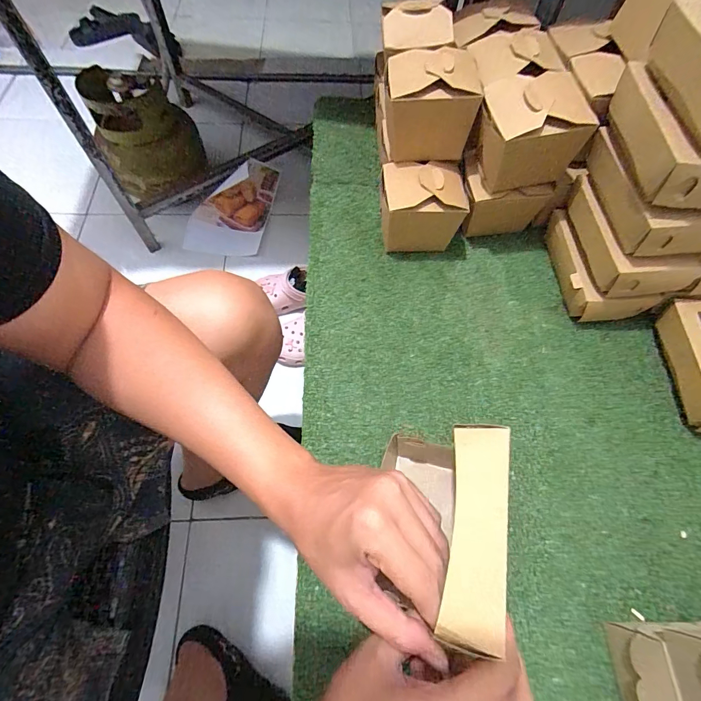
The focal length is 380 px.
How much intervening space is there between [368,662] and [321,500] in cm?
10.4

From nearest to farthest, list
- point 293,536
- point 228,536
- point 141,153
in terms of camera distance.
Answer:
1. point 293,536
2. point 228,536
3. point 141,153

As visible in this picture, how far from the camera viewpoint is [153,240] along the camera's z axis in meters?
1.030

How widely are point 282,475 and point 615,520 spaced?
343 millimetres

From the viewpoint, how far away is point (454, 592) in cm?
24.4

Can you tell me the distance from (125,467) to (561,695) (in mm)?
464

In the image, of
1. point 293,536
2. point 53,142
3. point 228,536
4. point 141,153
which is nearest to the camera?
point 293,536

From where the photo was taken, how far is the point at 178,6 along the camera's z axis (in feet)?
6.397

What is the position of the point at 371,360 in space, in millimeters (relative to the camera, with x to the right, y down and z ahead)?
(25, 11, 457)

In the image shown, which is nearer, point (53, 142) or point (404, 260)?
point (404, 260)

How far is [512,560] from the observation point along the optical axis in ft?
1.223

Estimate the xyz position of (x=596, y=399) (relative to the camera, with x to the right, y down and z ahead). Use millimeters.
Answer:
(287, 57, 446)

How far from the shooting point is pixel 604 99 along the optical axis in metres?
0.412

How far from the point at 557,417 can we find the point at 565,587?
16.8 centimetres

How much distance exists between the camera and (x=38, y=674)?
1.147ft

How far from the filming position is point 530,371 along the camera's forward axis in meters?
0.458

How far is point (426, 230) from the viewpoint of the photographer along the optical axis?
0.504m

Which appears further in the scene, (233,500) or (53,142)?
(53,142)

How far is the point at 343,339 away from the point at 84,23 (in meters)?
2.321

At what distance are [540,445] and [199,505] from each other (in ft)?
2.125

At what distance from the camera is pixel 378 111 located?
562 mm

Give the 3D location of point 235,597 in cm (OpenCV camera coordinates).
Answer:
(-21.0, 45.2, 69.9)

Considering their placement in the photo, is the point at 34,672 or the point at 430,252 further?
the point at 430,252
